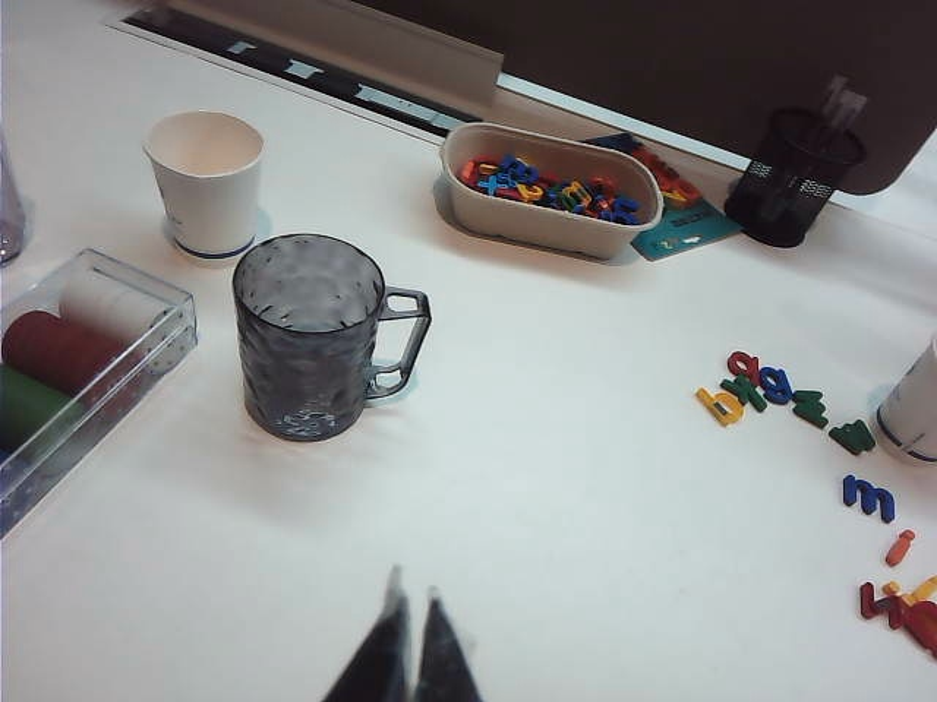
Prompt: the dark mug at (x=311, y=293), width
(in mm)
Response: Around 102 mm.

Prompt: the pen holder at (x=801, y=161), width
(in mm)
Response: Around 75 mm.

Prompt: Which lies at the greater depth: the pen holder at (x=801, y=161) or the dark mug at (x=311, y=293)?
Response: The pen holder.

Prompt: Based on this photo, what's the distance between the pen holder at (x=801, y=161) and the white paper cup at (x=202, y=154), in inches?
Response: Around 19.4 in.

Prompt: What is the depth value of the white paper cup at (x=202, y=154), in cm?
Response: Around 45.9 cm.

